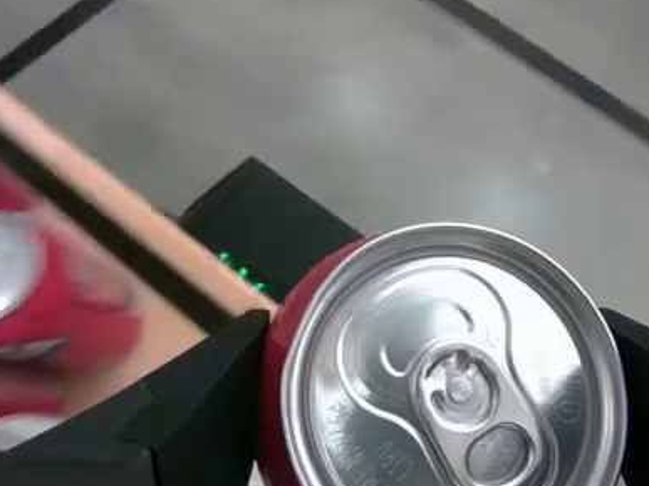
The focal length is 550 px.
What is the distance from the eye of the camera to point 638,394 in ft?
0.260

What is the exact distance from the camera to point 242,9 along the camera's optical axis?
161.1cm

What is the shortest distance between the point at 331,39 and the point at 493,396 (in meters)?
1.593

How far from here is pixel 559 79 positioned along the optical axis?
1472mm

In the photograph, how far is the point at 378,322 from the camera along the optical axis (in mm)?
88

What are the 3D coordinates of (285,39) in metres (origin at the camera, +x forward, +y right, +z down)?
(1.564, -0.103, -0.575)

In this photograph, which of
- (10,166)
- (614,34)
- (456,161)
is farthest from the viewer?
(614,34)

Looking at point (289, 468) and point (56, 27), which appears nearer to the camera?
point (289, 468)

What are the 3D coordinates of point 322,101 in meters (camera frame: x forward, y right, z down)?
(1.484, 0.001, -0.382)

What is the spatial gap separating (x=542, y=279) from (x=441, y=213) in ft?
4.220

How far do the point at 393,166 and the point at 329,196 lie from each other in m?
0.184

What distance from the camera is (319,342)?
0.086 metres

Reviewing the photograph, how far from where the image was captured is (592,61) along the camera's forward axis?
1.487 metres

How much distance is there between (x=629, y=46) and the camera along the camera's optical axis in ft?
4.919

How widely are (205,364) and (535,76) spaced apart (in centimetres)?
160.3

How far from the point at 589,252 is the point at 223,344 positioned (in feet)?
4.514

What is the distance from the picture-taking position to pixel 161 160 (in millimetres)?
1441

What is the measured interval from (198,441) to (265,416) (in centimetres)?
1.8

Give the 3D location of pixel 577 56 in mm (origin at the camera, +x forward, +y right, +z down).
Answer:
(1497, 732, -541)

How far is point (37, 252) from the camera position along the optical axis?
0.263 m

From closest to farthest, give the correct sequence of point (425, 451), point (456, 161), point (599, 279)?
1. point (425, 451)
2. point (599, 279)
3. point (456, 161)

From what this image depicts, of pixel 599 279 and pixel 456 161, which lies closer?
pixel 599 279

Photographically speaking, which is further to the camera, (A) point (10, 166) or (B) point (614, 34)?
(B) point (614, 34)
